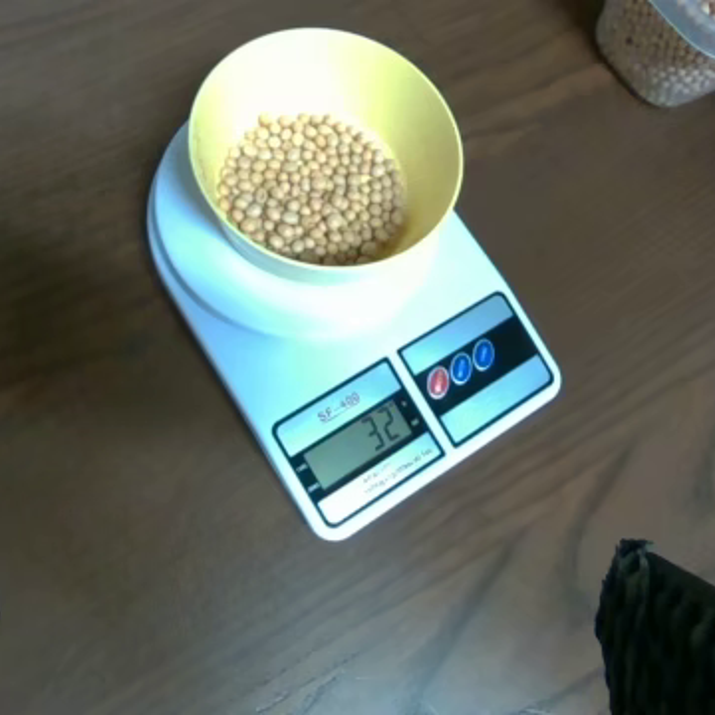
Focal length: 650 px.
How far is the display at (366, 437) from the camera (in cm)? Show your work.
Real size ≈ 5.1 cm
Edge pixels: (312, 472), (401, 415)
Apparent size = √((401 - 312)² + (472 - 415)²) = 106 px
Distance from the camera = focal length × real size / apparent size = 650 × 5.1 / 106 = 31.3 cm
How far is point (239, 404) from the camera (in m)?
0.303
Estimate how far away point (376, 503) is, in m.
0.301
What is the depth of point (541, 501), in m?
0.328
